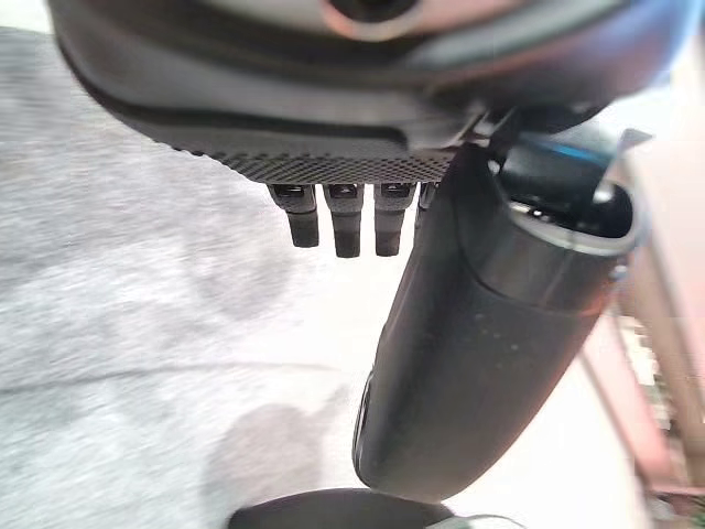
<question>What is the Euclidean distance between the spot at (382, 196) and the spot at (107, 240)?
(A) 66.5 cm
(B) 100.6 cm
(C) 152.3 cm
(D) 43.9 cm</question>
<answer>(D) 43.9 cm</answer>
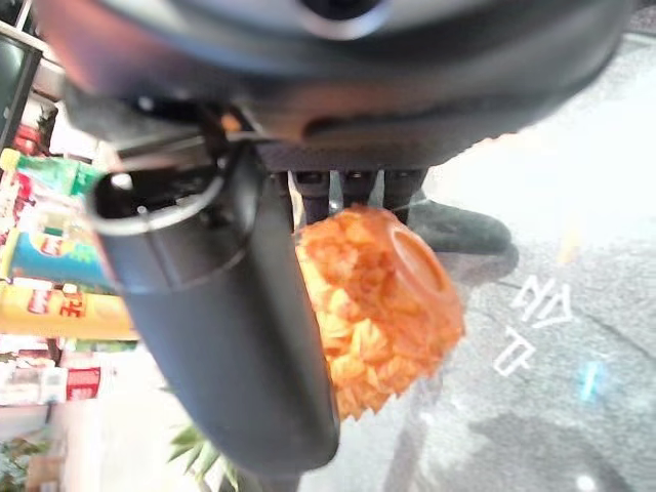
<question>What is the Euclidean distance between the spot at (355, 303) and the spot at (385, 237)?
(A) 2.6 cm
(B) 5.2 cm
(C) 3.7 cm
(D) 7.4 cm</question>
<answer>(A) 2.6 cm</answer>
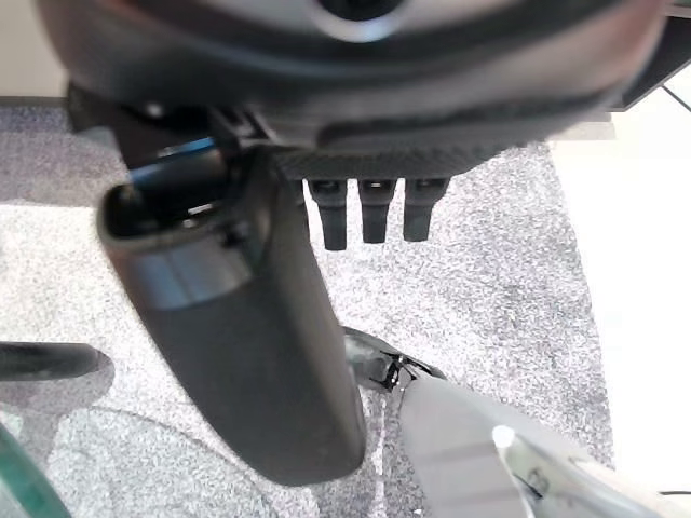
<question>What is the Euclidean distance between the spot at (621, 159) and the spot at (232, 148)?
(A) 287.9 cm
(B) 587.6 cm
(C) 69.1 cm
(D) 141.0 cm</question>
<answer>(C) 69.1 cm</answer>
